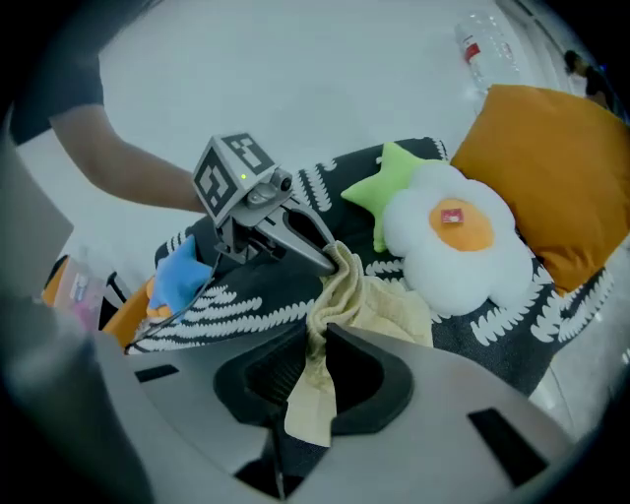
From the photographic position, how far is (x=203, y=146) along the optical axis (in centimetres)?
44.2

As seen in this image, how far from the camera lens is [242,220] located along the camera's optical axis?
133 mm

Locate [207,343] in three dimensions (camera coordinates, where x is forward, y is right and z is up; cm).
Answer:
(28.6, -26.9, -23.0)

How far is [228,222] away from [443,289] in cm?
29.1

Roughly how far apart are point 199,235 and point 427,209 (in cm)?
79.5

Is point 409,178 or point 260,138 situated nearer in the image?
point 409,178

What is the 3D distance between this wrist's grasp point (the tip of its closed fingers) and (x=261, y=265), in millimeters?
486

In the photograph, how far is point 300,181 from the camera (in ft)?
1.602

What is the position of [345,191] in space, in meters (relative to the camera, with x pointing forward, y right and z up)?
(0.437, 0.091, 0.183)

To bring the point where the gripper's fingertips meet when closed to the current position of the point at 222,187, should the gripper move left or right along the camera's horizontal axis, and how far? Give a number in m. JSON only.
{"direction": "left", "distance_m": 0.074}

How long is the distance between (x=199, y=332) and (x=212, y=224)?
0.416m

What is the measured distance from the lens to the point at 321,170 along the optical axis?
18.74 inches

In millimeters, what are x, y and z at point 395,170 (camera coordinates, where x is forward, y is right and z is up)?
(355, 222, 222)

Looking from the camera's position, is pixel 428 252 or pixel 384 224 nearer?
pixel 428 252

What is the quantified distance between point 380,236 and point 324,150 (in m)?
0.384

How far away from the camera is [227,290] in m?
0.469

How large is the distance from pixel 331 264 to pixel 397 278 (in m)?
0.187

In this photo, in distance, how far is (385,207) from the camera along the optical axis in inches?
13.87

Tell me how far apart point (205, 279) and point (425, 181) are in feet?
2.447

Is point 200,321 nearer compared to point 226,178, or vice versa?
point 226,178

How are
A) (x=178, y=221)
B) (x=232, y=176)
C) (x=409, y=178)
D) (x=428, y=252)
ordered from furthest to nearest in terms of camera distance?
(x=178, y=221) > (x=409, y=178) > (x=428, y=252) > (x=232, y=176)

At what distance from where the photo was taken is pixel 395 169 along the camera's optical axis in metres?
0.357

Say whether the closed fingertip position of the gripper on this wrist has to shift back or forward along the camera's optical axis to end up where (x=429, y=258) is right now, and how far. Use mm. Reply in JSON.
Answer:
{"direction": "forward", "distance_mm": 98}

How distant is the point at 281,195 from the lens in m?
0.167

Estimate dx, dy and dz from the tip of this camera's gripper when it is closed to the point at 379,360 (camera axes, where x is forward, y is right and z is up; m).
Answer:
(-0.051, 0.036, 0.002)

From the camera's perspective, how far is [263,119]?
1.391 ft

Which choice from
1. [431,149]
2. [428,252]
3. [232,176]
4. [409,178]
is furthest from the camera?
[431,149]
